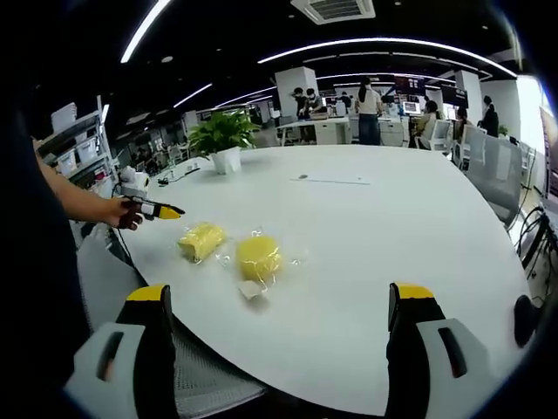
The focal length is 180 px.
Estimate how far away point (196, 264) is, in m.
0.352
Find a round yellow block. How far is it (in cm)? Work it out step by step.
Position in the image: (258, 257)
Edge pixels: (238, 267), (278, 251)
Size in the image = √((278 - 238)² + (267 - 251)²) = 43 px
Actual size ≈ 7.3 cm
Distance from the camera = focal length · actual size / size in the image = 180 · 7.3 / 43 = 30.6 cm
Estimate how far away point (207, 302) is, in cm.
25.9
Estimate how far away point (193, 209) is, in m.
0.614
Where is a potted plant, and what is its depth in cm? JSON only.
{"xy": [220, 137], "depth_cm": 78.1}
